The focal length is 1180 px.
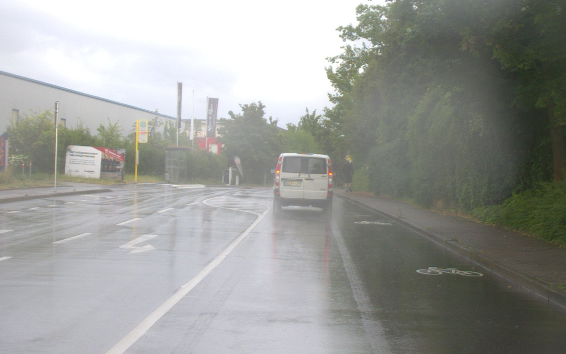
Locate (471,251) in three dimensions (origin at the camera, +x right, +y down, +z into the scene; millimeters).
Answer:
(3475, 1371, 21791)

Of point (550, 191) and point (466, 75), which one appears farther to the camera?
point (550, 191)

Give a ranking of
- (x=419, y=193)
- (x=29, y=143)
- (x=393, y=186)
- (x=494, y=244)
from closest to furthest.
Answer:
(x=494, y=244) → (x=419, y=193) → (x=393, y=186) → (x=29, y=143)

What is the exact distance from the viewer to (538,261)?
748 inches

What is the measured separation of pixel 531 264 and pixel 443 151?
19.4 meters

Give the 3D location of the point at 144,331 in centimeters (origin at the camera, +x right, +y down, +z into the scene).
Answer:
(-125, 138, 1064)

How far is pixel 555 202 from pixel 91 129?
4798cm

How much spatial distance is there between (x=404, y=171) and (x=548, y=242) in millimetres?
24849

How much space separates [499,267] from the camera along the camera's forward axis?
61.8 ft

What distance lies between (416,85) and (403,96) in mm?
737

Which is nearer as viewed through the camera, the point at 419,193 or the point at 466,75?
the point at 466,75

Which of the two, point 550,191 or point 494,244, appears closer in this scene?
point 494,244

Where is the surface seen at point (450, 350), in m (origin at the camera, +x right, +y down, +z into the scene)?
(1.44, 1.49, 10.16)

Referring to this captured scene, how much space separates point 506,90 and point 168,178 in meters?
54.4

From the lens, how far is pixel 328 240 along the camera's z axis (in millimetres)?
35600

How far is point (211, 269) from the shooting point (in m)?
16.5

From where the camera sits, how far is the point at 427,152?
45044mm

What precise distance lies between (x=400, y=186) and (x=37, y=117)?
71.3 feet

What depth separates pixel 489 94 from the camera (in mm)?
26325

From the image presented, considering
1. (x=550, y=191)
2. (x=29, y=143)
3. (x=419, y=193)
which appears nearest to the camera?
(x=550, y=191)

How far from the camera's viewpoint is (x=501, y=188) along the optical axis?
31.2 meters

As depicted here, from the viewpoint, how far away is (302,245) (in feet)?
117

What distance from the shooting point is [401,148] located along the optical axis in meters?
49.4
